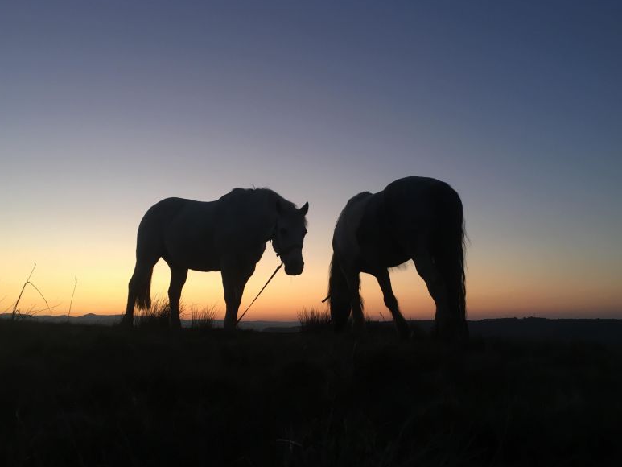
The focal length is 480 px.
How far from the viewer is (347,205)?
8.09 meters

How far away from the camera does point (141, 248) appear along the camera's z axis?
9023mm

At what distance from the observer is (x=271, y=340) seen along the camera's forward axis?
512cm

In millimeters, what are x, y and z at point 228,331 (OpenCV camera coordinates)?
(-1087, 1295, 6351)

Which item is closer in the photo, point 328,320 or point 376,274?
point 376,274

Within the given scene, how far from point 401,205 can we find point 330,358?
2.98 meters

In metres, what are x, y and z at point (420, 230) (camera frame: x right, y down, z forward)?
(1.34, -0.03, 5.91)

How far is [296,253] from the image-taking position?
695 centimetres

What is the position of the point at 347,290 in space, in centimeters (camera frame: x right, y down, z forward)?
(63, 99, 839)

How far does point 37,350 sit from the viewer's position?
393 cm

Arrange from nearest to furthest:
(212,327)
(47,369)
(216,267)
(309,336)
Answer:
(47,369) < (309,336) < (212,327) < (216,267)

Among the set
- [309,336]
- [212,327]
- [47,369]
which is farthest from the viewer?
[212,327]

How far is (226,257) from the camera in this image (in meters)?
7.34

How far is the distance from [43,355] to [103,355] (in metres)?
0.45

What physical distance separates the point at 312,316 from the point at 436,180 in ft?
12.5

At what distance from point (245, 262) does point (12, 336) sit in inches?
132

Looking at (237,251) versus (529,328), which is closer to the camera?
(237,251)

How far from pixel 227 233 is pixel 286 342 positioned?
2.98m

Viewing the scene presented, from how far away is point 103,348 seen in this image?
4.04 m

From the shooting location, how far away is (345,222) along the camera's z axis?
7704mm

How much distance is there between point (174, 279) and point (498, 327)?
6.24m

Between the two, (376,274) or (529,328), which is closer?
(376,274)

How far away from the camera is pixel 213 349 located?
4.29m
